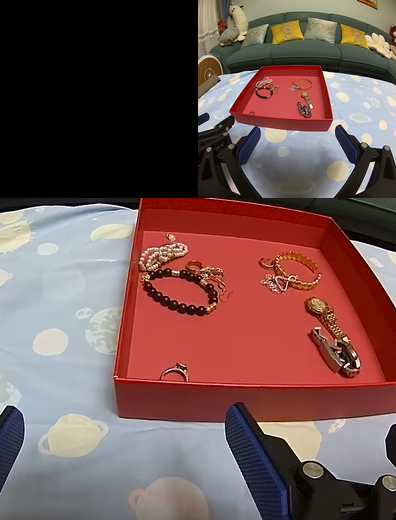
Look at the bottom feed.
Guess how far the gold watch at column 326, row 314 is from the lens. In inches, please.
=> Around 10.7 in.
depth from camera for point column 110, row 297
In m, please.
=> Around 0.261 m.
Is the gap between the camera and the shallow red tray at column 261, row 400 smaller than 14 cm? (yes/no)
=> No.
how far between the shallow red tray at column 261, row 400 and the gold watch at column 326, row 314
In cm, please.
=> Around 14.0 cm.
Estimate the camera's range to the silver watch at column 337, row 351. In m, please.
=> Around 0.247 m.
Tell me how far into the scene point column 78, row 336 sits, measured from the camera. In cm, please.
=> Around 23.0 cm.
